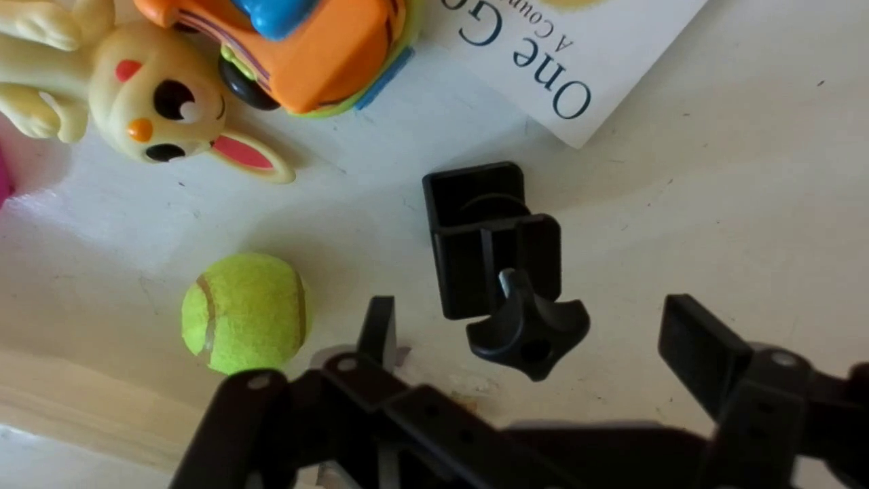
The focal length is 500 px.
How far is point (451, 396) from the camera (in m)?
0.34
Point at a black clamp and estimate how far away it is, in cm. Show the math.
Pixel: (499, 252)
Edges: (439, 291), (560, 253)
Size in the image = sqrt((560 - 439)^2 + (291 - 253)^2) = 127 px
Real size: about 5.4 cm
Depth = focal length * real size / size in the image = 500 * 5.4 / 127 = 21.3 cm
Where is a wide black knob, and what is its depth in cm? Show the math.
Pixel: (529, 329)
Edges: (508, 366), (543, 298)
Size in the image = sqrt((543 - 508)^2 + (366 - 298)^2) = 76 px
Real size: about 2.6 cm
Depth = focal length * real size / size in the image = 500 * 2.6 / 76 = 17.1 cm
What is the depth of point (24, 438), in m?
0.23
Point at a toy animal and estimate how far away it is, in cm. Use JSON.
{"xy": [159, 98], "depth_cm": 18.9}
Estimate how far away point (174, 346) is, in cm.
29.5
